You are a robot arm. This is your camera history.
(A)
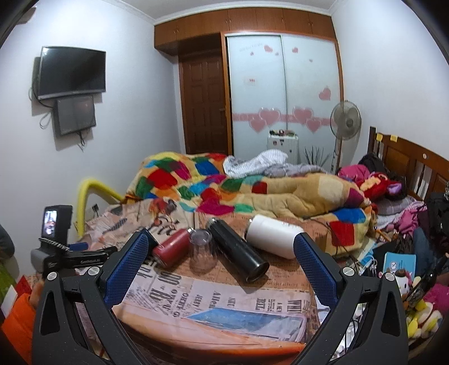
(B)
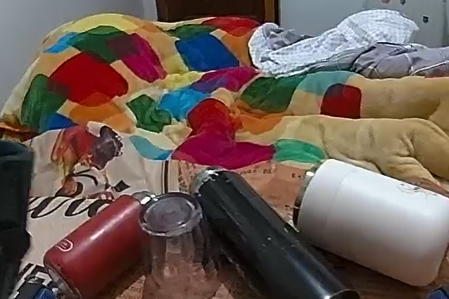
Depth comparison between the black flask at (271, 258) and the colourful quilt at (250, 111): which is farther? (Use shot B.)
The colourful quilt.
